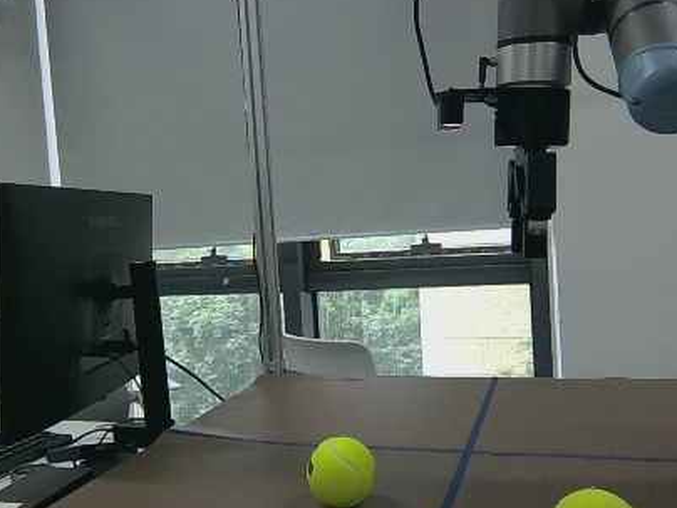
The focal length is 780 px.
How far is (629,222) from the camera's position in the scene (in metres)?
2.329

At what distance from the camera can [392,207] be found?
8.258ft

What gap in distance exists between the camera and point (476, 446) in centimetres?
93.3

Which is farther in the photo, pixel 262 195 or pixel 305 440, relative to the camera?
pixel 262 195

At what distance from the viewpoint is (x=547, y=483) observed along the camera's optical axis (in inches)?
31.85

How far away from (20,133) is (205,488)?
2.105 m

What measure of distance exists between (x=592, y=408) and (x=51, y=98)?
2292 millimetres

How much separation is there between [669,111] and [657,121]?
0.041ft

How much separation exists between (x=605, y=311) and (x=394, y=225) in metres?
0.681

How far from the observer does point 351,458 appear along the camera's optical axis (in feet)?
2.450

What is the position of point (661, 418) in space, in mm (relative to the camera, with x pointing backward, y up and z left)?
(-1022, -210, -410)

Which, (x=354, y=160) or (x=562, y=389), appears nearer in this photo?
(x=562, y=389)

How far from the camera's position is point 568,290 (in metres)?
2.379

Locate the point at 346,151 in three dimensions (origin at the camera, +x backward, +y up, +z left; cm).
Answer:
(-253.7, 33.2, -2.3)

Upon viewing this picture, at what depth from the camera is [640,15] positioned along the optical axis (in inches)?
28.42

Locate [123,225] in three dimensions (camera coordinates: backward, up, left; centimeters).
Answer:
(-124.1, 4.6, 34.9)

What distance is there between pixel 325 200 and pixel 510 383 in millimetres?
1414

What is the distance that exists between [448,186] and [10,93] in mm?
1485

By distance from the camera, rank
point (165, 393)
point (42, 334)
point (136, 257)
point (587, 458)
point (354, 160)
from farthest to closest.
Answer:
point (354, 160) > point (136, 257) > point (165, 393) > point (42, 334) > point (587, 458)

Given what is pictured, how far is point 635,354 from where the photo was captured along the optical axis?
92.26 inches

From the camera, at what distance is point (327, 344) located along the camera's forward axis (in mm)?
2107

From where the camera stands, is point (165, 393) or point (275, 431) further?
point (165, 393)

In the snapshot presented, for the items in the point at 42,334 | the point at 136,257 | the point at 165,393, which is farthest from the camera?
the point at 136,257
